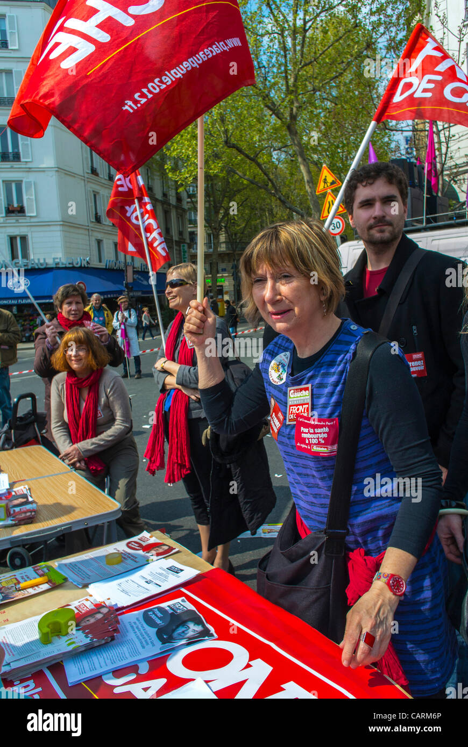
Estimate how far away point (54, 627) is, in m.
1.627
